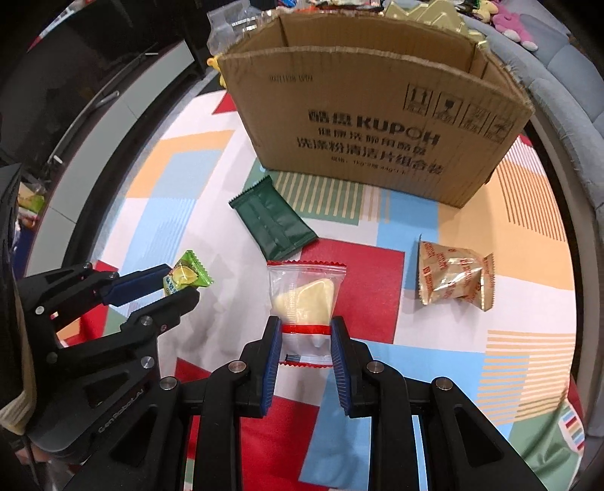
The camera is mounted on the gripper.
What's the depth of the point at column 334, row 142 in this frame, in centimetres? It's about 18.5 centimetres away.
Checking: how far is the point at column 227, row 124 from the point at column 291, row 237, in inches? Roughly 9.4 inches in a straight line.
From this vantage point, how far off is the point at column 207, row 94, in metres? About 0.360 metres.
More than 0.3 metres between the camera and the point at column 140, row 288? no
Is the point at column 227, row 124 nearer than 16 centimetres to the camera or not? no
